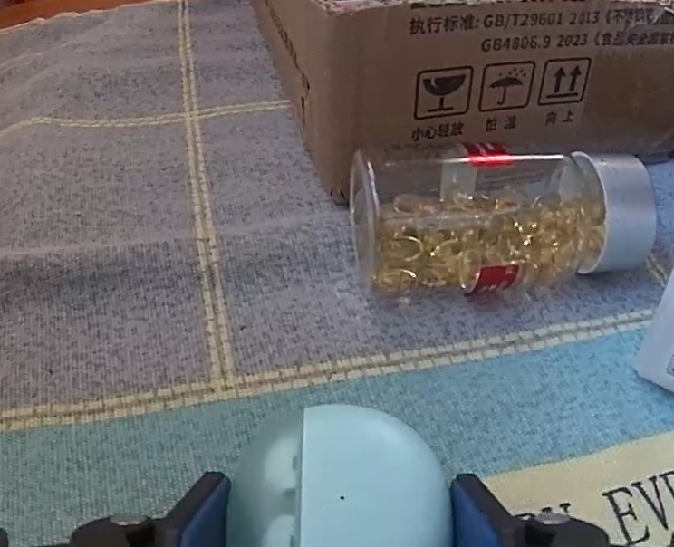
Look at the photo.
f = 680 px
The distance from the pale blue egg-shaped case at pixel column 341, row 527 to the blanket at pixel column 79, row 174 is 18.3 centimeters.
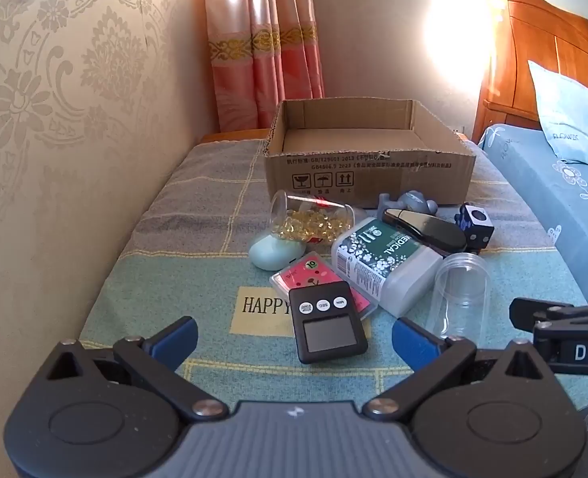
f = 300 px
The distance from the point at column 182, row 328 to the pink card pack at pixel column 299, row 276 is 16.6 centimeters.
